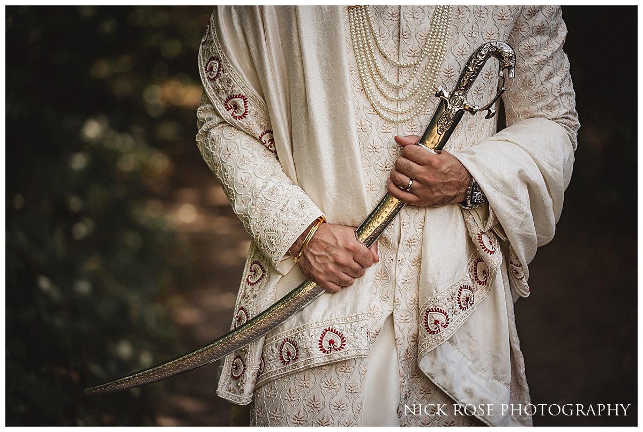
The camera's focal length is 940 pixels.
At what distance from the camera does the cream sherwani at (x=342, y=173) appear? It's 1.41 m away.
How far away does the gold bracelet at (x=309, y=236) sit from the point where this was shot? The camera is 1.41 m from the gold bracelet at (x=309, y=236).
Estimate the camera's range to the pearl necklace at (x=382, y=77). It's roughly 1.42 m from the lens.
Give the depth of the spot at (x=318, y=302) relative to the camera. It's roughly 1.43 m from the lens.
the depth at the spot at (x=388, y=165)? Its depth is about 1.44 m.
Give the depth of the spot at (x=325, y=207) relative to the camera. Maybe 1.43 m.
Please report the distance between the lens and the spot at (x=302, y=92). Somewhere near 1.42 m.
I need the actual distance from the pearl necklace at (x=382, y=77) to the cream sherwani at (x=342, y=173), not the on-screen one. They're about 0.16 m apart.
